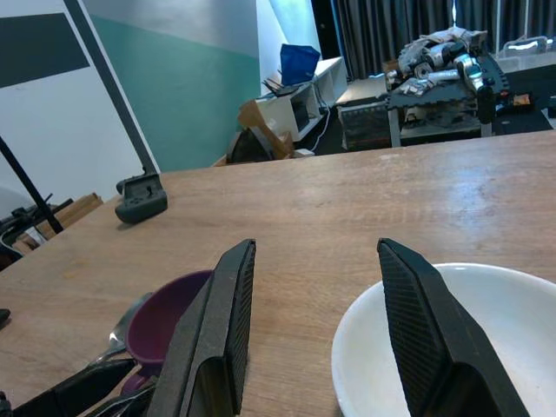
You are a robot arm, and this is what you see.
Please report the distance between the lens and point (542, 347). 8.1 inches
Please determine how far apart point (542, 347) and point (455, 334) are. 7.6 inches
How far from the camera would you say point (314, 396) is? 9.4 inches
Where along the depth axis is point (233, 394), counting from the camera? 2.8 inches
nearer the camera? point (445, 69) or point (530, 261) point (530, 261)
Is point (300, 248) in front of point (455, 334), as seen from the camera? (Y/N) N
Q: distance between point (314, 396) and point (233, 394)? 7.7 inches
